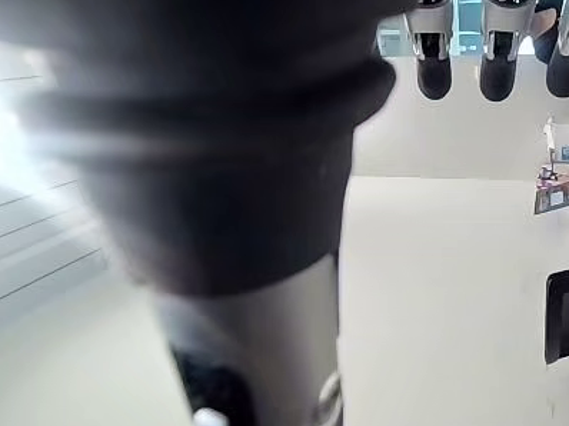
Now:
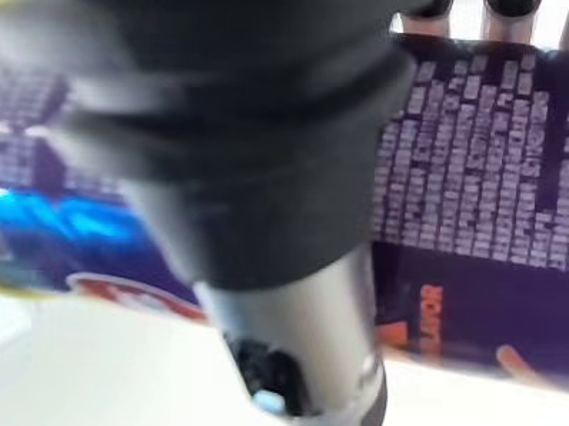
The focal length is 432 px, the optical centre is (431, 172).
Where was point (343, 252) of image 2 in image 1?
on the gripper
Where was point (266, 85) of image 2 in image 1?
on the gripper
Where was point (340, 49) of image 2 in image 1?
on the gripper
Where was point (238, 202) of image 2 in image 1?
on the gripper
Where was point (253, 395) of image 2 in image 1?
on the gripper
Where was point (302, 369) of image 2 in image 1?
on the gripper
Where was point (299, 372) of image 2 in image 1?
on the gripper
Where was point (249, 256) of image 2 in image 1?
on the gripper
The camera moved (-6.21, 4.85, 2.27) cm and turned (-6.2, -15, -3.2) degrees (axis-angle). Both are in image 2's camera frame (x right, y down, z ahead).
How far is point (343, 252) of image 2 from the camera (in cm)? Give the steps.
In image 1: it moves with the camera, so can't triangulate
Estimated depth: about 6.8 cm
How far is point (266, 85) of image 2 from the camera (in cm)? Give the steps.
In image 1: it moves with the camera, so can't triangulate
Estimated depth: about 5.0 cm
